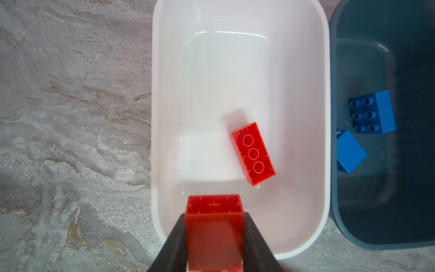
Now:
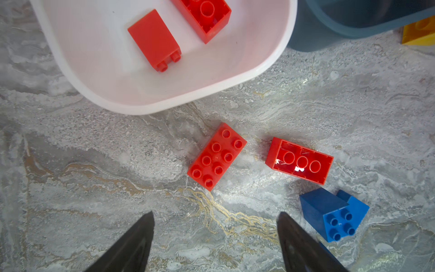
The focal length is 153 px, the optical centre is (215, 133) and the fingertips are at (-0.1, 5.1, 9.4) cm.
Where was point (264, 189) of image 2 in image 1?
out of view
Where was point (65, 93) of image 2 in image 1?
[126, 182]
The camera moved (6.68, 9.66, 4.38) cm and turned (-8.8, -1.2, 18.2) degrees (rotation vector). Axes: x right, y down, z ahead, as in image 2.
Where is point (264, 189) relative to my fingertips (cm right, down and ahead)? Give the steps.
Same point in image 1: out of view, so can't triangulate
Depth by eye ~ 18.9 cm
Right of the camera ~ 6.0 cm
Down from the camera ~ 6.5 cm
From the fingertips = (right, down, depth) - fingertips = (6.0, 6.5, 18.9) - (-0.1, 5.1, 9.4) = (6.1, 1.4, 9.5) cm
Between the fingers? no
